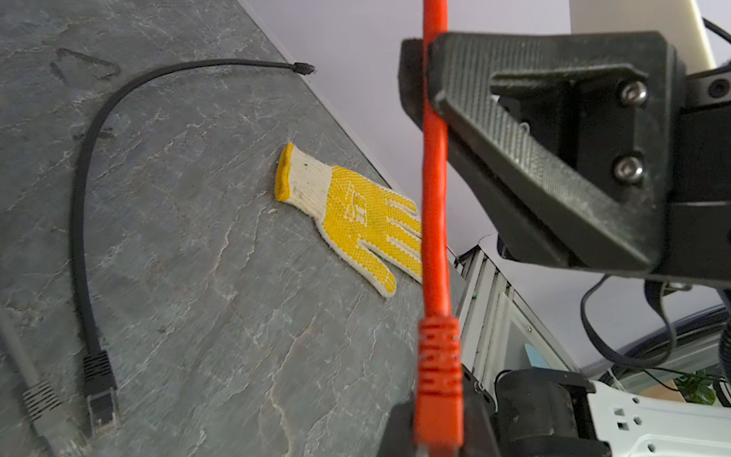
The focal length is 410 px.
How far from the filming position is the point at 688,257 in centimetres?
9.6

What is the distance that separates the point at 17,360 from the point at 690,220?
30.5 centimetres

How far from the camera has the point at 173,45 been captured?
0.427m

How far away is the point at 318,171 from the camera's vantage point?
0.459 metres

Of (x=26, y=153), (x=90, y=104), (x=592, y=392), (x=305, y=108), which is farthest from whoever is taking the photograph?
(x=305, y=108)

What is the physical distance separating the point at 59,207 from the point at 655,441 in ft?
1.473

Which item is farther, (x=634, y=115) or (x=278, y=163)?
(x=278, y=163)

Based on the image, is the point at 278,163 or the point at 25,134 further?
the point at 278,163

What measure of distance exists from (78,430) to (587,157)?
0.278 meters

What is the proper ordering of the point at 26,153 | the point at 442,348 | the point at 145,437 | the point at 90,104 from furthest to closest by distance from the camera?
the point at 90,104, the point at 26,153, the point at 145,437, the point at 442,348

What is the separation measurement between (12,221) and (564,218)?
0.316 metres

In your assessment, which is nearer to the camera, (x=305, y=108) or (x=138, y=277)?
(x=138, y=277)

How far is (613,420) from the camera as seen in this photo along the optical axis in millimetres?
303

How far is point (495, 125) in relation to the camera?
8.8 centimetres

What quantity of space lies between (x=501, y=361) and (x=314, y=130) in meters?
0.369

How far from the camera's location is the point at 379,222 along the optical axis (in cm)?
49.2

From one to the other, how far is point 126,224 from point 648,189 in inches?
12.85

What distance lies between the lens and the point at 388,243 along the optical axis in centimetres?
48.6

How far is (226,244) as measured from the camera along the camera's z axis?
0.360 metres

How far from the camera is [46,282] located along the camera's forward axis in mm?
275

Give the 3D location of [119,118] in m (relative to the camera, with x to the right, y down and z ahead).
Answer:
(-0.192, -0.084, 0.354)

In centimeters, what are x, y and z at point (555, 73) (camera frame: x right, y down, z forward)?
(4.9, -3.7, 9.5)

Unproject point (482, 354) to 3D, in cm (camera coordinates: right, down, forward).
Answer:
(15.2, 14.8, 51.4)
